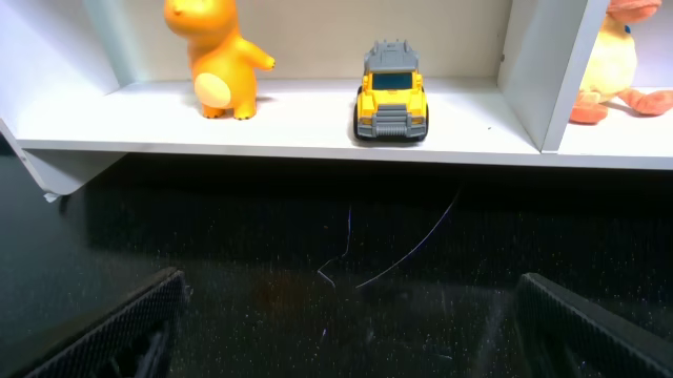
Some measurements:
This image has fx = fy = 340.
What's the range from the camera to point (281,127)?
~343 mm
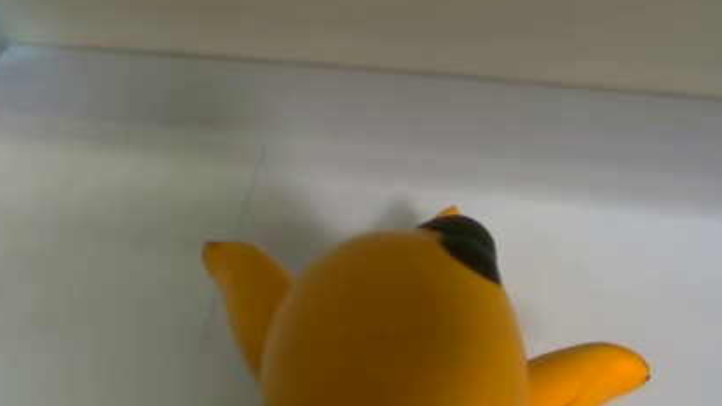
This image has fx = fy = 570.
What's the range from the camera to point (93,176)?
~249 mm
